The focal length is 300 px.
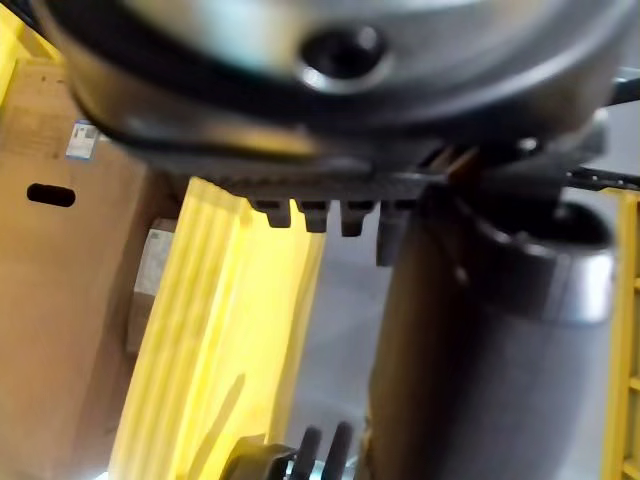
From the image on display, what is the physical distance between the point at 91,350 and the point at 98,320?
0.04 m

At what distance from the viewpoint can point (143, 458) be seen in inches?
8.12

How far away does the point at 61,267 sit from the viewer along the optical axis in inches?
18.07

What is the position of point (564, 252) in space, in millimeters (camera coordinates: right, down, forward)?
(30, -1, 40)

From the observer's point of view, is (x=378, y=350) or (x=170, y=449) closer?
(x=378, y=350)

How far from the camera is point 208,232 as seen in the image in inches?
8.70

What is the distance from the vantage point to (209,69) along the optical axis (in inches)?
1.65

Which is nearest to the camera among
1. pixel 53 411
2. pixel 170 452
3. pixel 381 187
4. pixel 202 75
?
pixel 202 75

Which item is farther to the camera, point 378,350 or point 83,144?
point 83,144

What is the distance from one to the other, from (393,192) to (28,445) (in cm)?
67.7

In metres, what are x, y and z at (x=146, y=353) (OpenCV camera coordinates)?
(-0.135, 0.068, 0.216)

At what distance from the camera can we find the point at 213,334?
8.43 inches

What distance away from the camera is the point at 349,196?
76 millimetres

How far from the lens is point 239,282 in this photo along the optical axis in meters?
0.23

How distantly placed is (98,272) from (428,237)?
543 millimetres

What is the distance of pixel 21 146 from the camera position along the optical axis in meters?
0.49

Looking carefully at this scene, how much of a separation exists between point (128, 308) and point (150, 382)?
26.6cm

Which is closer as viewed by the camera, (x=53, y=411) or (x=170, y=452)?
(x=170, y=452)

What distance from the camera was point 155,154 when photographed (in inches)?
2.06

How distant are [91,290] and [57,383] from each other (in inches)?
5.80

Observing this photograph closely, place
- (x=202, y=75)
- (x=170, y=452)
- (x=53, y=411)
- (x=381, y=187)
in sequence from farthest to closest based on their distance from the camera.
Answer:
1. (x=53, y=411)
2. (x=170, y=452)
3. (x=381, y=187)
4. (x=202, y=75)

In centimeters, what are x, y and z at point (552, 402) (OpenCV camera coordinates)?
(3.3, 2.1, 4.5)

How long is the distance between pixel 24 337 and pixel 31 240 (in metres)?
0.15
